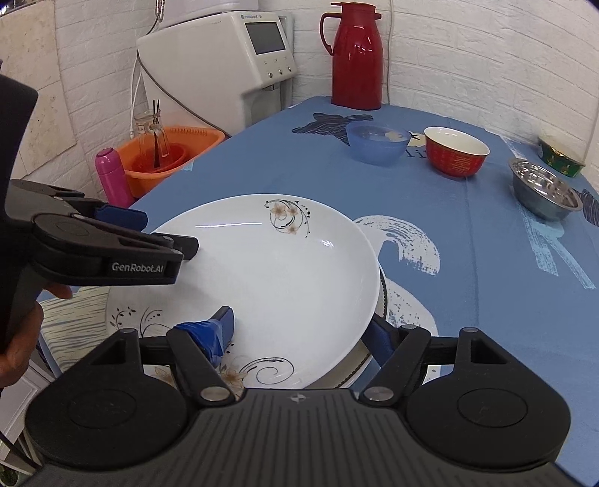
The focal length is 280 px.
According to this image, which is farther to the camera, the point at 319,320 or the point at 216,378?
the point at 319,320

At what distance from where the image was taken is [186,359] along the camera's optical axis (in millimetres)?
69

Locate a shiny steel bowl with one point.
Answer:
[544,189]

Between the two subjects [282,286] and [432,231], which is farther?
[432,231]

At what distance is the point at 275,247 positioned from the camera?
18.4cm

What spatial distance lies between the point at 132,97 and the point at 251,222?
3.083ft

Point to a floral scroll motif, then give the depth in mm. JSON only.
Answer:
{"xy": [286, 215], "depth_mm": 195}

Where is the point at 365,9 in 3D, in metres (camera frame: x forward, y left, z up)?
(0.492, -0.163, 0.576)

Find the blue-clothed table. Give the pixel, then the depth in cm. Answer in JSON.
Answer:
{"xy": [467, 244], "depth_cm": 26.5}

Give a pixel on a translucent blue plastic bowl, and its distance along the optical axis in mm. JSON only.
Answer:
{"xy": [376, 144], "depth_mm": 363}

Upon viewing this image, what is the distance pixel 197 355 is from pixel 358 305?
0.082 m

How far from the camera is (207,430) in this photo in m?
0.044

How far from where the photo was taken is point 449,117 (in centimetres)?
65.5

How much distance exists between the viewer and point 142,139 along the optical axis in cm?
64.6

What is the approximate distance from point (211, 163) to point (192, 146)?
436 mm

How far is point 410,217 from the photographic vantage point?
299 millimetres

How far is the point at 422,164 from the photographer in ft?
1.318

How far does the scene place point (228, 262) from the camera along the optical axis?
0.181 metres

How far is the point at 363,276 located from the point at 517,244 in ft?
0.856

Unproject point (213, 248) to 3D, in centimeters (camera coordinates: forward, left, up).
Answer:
(18.6, 5.9, -0.3)

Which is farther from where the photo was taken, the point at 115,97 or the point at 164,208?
the point at 115,97
